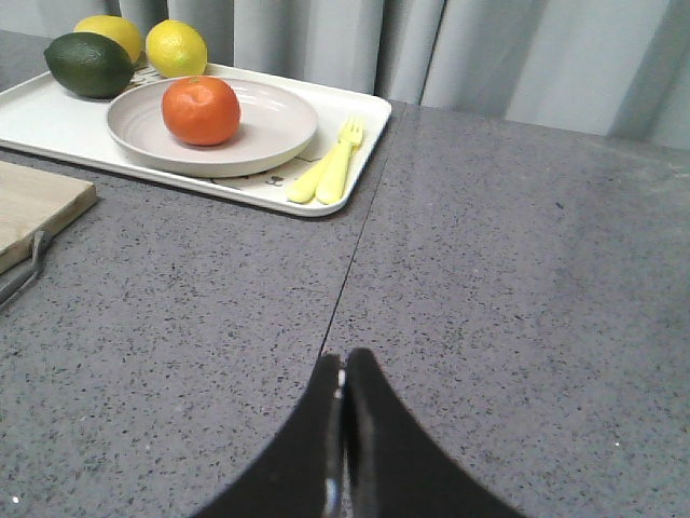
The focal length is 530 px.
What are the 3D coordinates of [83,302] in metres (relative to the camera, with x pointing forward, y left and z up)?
(0.338, 0.163, -0.035)

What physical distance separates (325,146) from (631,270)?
299 millimetres

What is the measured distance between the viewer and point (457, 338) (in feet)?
1.121

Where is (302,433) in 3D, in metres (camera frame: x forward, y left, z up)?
(0.081, 0.006, -0.028)

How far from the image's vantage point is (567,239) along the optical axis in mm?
451

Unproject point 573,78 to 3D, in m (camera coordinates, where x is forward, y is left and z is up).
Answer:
(0.631, -0.273, 0.198)

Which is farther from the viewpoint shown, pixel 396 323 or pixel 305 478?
pixel 396 323

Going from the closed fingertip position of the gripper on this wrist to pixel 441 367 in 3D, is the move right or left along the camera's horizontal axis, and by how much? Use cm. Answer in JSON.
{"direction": "right", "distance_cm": 5.7}

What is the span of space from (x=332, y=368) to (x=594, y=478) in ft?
0.759

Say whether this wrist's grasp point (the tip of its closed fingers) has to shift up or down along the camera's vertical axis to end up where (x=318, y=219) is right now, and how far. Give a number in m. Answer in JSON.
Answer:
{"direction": "up", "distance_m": 0.054}

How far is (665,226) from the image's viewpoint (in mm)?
483

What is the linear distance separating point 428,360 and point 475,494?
26.5 centimetres

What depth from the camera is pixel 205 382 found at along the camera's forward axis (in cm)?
29.4

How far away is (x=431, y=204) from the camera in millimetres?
477

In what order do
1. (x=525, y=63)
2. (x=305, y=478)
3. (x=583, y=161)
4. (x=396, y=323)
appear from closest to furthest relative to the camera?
(x=305, y=478), (x=396, y=323), (x=583, y=161), (x=525, y=63)

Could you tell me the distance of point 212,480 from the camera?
251 mm

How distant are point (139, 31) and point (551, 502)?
2.110 ft

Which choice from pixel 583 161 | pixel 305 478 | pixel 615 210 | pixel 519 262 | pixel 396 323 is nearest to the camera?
pixel 305 478

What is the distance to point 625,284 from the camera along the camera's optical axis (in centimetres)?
40.6

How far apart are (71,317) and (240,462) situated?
0.147 meters

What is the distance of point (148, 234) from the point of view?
1.315ft

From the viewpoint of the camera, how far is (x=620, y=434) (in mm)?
295

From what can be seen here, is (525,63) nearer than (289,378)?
No

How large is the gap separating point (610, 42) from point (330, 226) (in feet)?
1.333

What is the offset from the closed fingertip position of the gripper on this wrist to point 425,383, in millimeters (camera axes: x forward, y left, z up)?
(193, -46, -48)

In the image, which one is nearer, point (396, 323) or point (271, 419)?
point (271, 419)

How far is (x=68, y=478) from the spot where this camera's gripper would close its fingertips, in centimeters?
19.7
